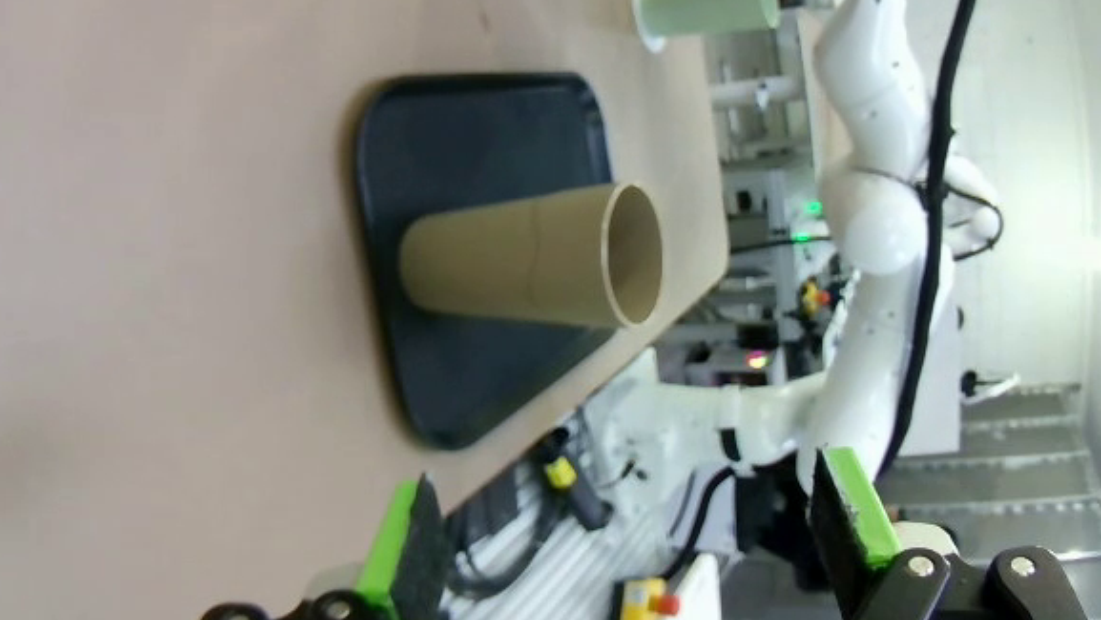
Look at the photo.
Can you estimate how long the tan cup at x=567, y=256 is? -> about 169mm
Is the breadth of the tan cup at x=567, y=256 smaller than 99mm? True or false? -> true
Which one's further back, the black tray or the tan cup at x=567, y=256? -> the black tray
